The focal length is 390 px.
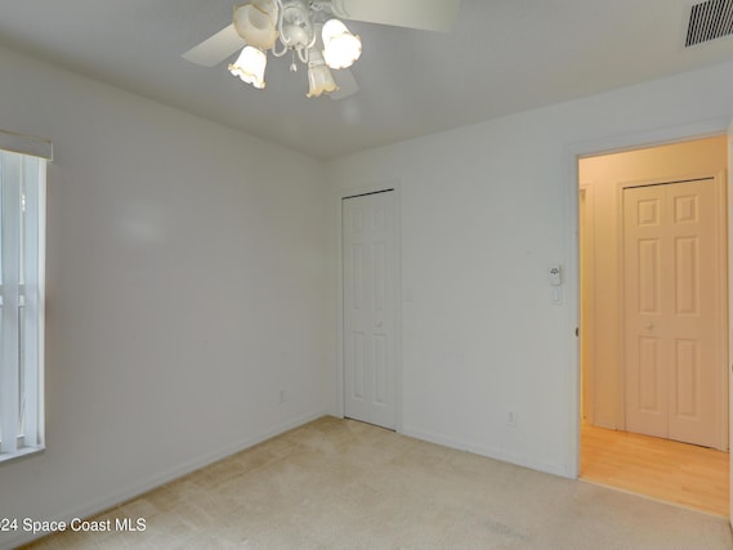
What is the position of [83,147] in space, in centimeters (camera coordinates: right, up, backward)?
(-160, 72, -226)

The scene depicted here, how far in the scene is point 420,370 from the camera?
320 cm

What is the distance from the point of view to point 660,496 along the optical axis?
2238 millimetres

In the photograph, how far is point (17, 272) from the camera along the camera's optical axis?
2.03 meters

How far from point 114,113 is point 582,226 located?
3.65 meters

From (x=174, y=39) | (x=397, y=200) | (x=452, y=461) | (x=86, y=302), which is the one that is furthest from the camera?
(x=397, y=200)

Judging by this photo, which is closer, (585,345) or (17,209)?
(17,209)

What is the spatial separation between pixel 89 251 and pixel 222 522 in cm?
168

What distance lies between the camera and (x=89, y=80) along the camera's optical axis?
2.26 metres

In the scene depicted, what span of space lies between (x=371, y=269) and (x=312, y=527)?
2066mm

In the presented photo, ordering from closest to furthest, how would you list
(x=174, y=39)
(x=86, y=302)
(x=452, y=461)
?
(x=174, y=39)
(x=86, y=302)
(x=452, y=461)

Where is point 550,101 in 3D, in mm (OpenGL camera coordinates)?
(1214, 1143, -2489)

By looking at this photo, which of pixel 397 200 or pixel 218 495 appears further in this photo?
pixel 397 200

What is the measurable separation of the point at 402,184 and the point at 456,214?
579 millimetres

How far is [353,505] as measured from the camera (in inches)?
88.5

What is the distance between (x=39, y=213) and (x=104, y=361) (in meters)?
0.88

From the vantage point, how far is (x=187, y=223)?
2748 mm

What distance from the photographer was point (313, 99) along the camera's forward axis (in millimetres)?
2482

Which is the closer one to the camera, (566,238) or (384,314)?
(566,238)

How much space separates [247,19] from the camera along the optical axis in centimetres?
119

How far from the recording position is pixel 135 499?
2.39 m

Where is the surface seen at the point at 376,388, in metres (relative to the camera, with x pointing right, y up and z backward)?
(0.10, -1.03, -3.51)

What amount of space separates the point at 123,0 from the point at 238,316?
6.70 ft
